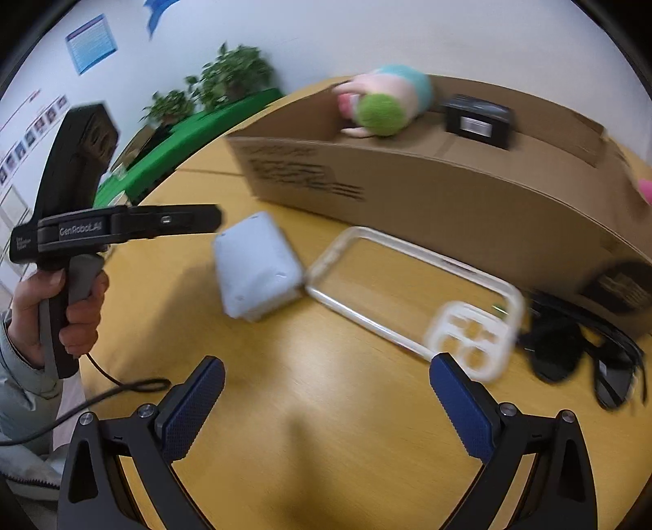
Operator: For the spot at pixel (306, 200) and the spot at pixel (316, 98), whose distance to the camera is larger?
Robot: The spot at pixel (316, 98)
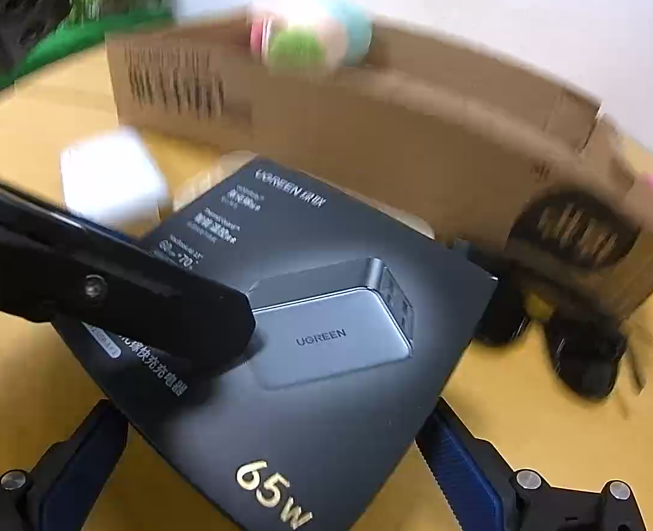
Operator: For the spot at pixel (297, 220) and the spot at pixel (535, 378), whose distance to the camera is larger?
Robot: The spot at pixel (535, 378)
